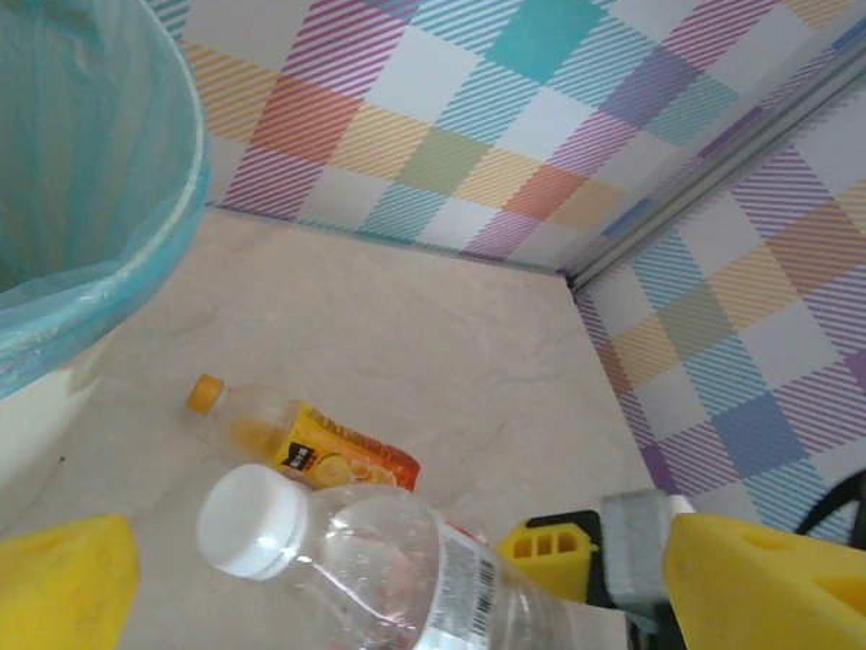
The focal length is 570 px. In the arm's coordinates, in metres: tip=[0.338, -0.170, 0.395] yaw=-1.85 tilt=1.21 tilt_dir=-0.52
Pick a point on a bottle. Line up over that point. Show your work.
Bottle: pixel (375, 574)
Spot straight below the gripper: below the picture
Gap right in the picture ~ 0.050 m
Gap up in the picture ~ 0.026 m
Picture right, in the arm's axes = (cos(yaw), sin(yaw)) = (cos(-1.85), sin(-1.85)) = (-0.276, -0.961)
Picture up, in the arm's axes = (-sin(yaw), cos(yaw)) = (0.961, -0.276)
Move = gap right * picture right + gap up * picture up = 0.050 * (-0.276, -0.961) + 0.026 * (0.961, -0.276) = (0.011, -0.055) m
Target = tip + move = (0.338, -0.170) + (0.011, -0.055) = (0.349, -0.225) m
Distance to move = sqrt(0.011**2 + (-0.055)**2) = 0.056 m
Lined up before the move (within 0.02 m)? 0.056 >= 0.02, so no
